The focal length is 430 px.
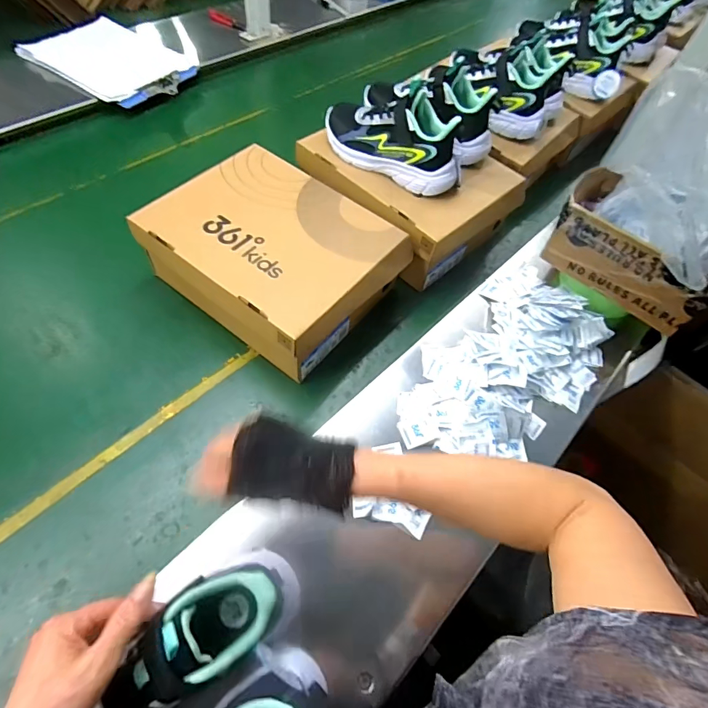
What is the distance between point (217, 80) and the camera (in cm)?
97.3

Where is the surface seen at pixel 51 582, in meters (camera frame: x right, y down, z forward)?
(-0.312, 0.235, 0.440)

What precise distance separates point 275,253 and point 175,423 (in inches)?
9.97

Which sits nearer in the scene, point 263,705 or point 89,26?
point 263,705

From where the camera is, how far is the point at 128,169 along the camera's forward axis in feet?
2.570

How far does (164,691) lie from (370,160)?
0.664 meters

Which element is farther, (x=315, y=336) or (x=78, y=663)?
(x=315, y=336)

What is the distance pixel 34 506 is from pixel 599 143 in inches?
45.93

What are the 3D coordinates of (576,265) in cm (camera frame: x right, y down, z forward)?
(33.2, -13.2, 63.8)

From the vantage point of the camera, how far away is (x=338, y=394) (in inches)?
23.45

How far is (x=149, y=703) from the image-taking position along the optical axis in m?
0.313

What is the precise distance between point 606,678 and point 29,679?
1.119 feet

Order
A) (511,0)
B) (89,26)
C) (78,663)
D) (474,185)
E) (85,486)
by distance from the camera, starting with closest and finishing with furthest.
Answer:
(78,663) < (85,486) < (474,185) < (89,26) < (511,0)

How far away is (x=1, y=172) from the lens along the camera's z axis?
0.781m

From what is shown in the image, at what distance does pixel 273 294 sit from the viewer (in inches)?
20.64

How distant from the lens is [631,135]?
63.8 cm

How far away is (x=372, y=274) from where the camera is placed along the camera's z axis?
22.56 inches

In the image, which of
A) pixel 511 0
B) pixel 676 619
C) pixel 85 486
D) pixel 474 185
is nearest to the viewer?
pixel 676 619

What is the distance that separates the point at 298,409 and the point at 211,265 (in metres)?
0.215

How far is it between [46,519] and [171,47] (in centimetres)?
108.4

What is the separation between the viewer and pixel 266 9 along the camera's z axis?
1030 mm

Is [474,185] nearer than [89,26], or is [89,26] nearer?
[474,185]

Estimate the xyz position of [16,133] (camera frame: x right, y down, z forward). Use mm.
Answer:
(-607, -397, 768)
